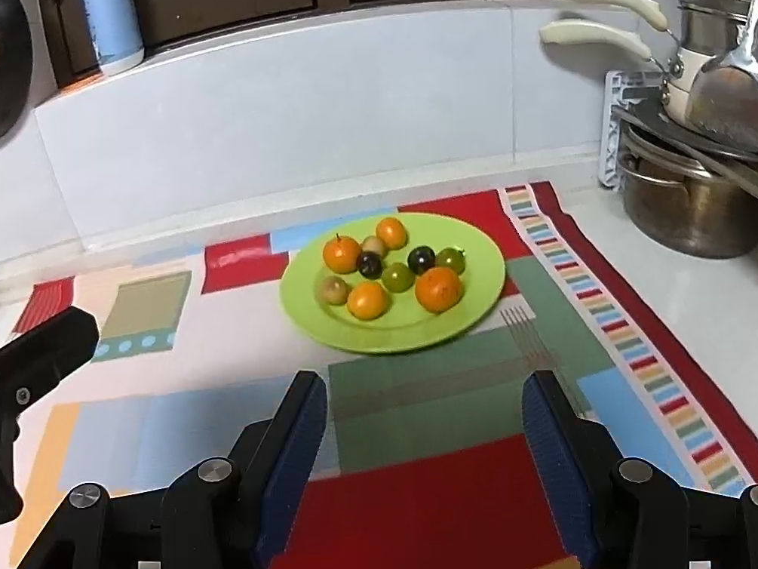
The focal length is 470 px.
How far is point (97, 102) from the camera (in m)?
0.413
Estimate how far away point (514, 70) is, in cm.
51.1
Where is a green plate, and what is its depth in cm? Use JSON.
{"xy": [406, 327], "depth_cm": 39.4}
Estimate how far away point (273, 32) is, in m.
0.437
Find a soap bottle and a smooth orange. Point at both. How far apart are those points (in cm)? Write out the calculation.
Soap bottle: at (117, 41), depth ≈ 39.3 cm
Smooth orange: at (440, 290), depth ≈ 39.5 cm
Gap in the image plane ≈ 44.4 cm
Depth gap = 39.5 - 39.3 = 0.2 cm
Distance = √(gap in the image plane² + depth gap²) = √(44.4² + 0.2²) = 44.4 cm
